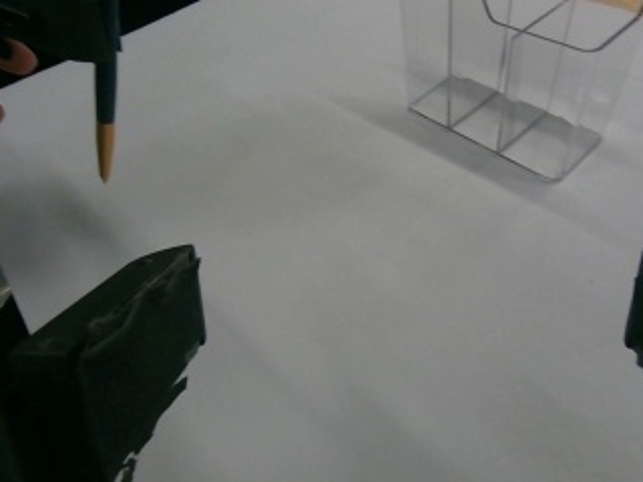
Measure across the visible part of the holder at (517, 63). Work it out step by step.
Real size ~ 13.2 cm
Opposite edges: (408, 90), (619, 90)
Apparent size = 619 - 408 = 211 px
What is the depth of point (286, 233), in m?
0.27
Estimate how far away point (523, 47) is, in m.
0.22
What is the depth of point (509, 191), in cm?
26.7
